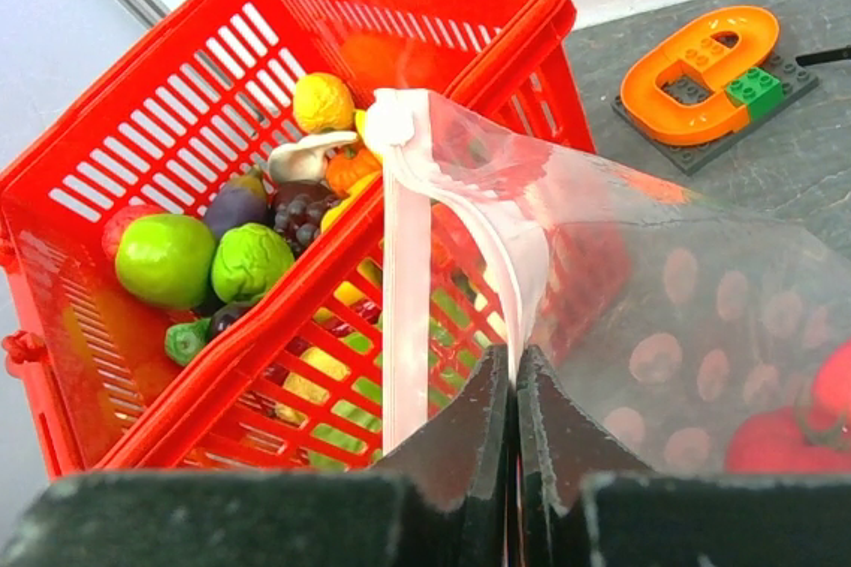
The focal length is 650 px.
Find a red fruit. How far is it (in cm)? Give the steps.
Pixel: (111, 234)
Endpoints: (102, 248), (147, 205)
Apparent span = sqrt((147 - 102)^2 + (248 - 205)^2) = 62 px
Physical span ≈ 5.5 cm
Distance from the camera = focal length * physical span / apparent span = 650 * 5.5 / 62 = 57.7 cm
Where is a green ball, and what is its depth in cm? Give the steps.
Pixel: (165, 256)
Endpoints: (156, 306), (172, 215)
Apparent span = sqrt((172 - 156)^2 + (306 - 215)^2) = 92 px
Physical span ≈ 7.4 cm
Distance from the camera = focal length * physical span / apparent span = 650 * 7.4 / 92 = 52.3 cm
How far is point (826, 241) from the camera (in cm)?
43.4
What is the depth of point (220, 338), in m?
0.259
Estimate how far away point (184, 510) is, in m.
0.032
